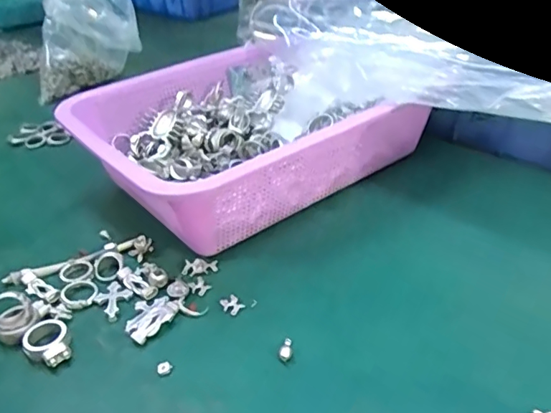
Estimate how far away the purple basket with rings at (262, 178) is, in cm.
45.9
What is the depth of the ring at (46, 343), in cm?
31.5
